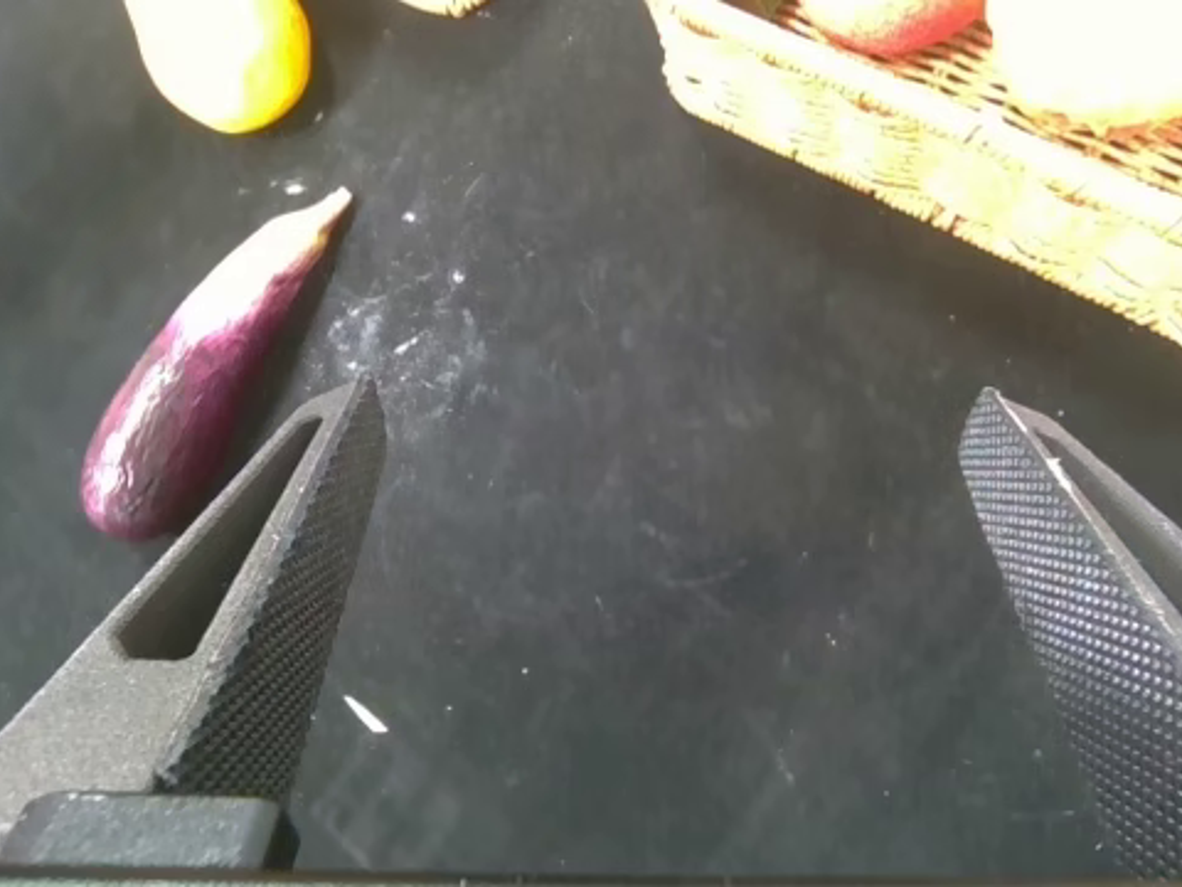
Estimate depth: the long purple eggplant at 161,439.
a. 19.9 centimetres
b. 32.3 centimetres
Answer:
b. 32.3 centimetres
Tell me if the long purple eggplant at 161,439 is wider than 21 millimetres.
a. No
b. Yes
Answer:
b. Yes
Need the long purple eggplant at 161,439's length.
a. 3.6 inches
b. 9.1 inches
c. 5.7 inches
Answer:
c. 5.7 inches
